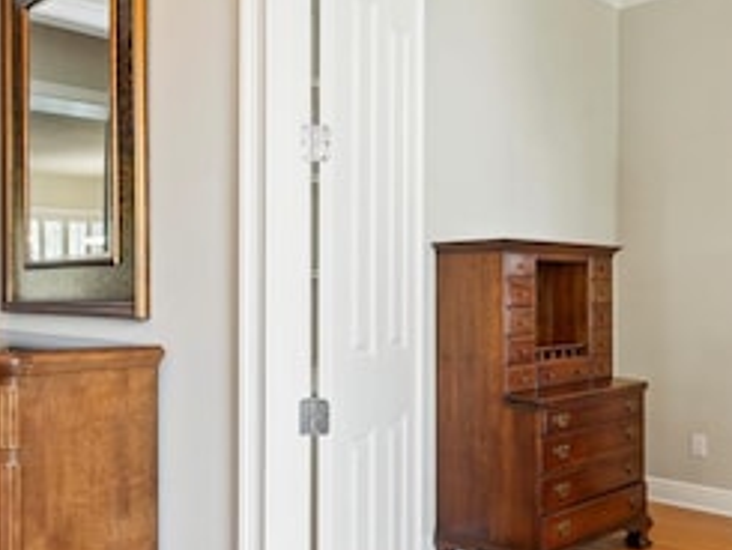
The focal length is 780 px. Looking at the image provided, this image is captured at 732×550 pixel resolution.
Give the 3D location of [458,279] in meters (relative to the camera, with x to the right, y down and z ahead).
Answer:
(0.37, 0.02, 3.37)

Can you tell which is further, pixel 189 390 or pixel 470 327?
pixel 470 327

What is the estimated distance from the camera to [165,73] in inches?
80.6

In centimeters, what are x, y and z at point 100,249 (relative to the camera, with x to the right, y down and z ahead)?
(-81, -7, 226)

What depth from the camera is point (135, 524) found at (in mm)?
1949

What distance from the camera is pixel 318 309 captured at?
1.82 meters

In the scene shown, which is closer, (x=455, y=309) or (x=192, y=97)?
(x=192, y=97)

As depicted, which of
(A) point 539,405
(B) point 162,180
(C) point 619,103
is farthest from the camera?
(C) point 619,103

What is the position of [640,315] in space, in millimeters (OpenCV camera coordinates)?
(1542, 239, 4627)

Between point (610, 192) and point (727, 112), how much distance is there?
72 centimetres

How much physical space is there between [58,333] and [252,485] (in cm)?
103

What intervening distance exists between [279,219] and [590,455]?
7.27 ft

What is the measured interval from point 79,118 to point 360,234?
40.3 inches

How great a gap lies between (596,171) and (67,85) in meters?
3.11

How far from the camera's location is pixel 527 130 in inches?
161

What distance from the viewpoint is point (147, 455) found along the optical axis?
6.52 ft

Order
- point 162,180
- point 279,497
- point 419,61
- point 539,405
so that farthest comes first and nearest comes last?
1. point 539,405
2. point 419,61
3. point 162,180
4. point 279,497

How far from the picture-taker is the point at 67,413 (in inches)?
71.1

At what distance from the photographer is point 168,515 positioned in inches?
78.4

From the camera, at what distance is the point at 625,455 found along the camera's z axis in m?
3.65

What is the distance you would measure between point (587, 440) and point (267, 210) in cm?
220

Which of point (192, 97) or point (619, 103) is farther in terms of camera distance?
point (619, 103)

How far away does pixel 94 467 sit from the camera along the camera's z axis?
1.86 metres
